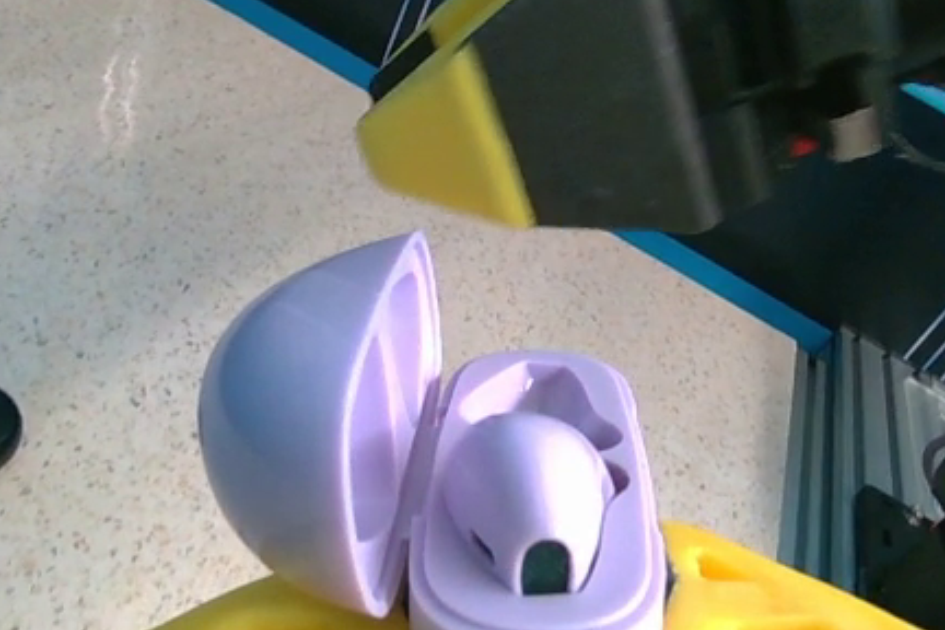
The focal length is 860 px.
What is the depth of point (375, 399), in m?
0.071
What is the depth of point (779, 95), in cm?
17.1
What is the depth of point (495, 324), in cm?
54.5
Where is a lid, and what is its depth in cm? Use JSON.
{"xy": [320, 381], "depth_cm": 6.5}
